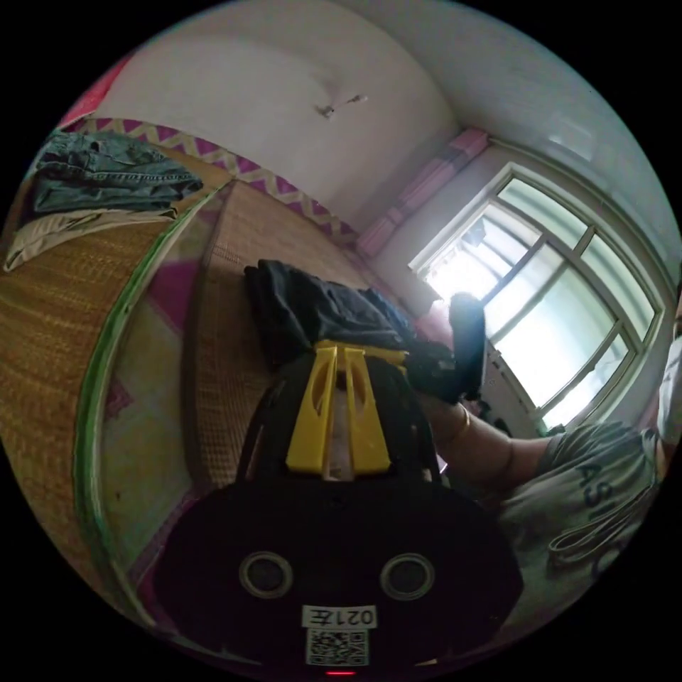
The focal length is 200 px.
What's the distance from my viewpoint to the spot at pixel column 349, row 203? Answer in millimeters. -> 1792 mm
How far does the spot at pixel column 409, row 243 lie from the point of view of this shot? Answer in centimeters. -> 190.2 cm
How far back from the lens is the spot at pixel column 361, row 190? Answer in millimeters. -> 1718 mm
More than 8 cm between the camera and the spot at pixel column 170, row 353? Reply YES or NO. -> YES
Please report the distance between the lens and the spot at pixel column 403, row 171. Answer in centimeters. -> 165.0 cm
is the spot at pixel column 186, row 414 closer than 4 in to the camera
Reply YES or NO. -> NO
